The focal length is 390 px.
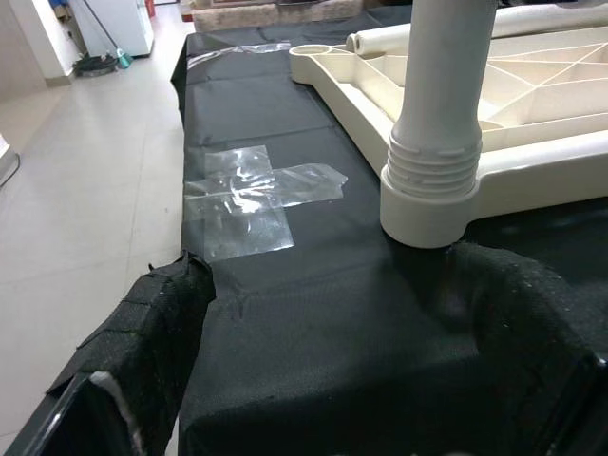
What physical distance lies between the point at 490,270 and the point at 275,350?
0.123 meters

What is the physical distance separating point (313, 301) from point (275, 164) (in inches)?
6.08

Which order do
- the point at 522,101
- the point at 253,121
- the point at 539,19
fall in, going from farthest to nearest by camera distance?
the point at 539,19 > the point at 253,121 > the point at 522,101

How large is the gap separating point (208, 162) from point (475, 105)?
0.223 metres

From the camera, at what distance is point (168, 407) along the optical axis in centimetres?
7.8

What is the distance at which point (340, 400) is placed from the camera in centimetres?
16.8

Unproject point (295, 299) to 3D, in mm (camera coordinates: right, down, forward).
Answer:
(-6, 37, 207)

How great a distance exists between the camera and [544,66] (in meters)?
0.399

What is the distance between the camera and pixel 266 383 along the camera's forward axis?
0.559 feet

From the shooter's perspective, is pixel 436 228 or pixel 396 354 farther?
pixel 436 228

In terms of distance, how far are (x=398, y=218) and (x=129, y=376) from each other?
18.4 cm

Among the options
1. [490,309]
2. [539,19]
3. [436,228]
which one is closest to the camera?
[490,309]

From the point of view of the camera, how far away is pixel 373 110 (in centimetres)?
38.4

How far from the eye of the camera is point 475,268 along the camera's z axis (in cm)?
9.0

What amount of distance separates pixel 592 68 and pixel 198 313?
46.3 centimetres

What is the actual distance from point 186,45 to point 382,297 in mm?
691

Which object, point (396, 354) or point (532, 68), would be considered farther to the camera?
point (532, 68)

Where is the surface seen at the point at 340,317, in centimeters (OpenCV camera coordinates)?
(1.6, 4.4, 19.6)

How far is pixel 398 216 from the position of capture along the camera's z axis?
224 millimetres

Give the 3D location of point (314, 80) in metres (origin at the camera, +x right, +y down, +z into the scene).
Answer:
(0.008, -0.176, 0.453)

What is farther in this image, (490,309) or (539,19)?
(539,19)

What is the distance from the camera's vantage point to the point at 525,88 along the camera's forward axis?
37.0 cm

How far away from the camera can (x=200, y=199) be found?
0.290 m
